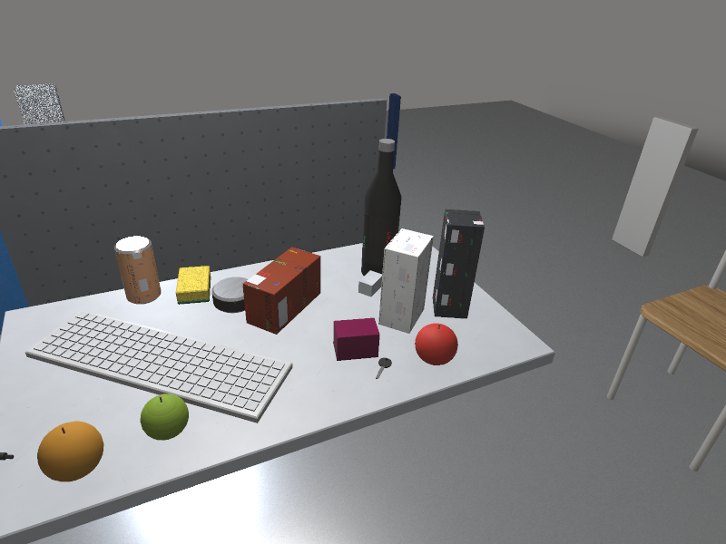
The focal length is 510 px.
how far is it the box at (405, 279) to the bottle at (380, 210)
18.6 cm

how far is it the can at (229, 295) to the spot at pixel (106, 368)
25.1 cm

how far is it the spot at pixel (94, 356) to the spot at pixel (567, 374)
196.9 cm

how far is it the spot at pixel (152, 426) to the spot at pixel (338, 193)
87.9 cm

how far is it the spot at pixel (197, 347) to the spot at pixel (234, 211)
52.9 cm

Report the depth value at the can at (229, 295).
99.7 cm

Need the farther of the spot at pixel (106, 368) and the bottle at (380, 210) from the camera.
the bottle at (380, 210)

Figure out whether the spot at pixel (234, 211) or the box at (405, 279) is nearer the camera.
the box at (405, 279)

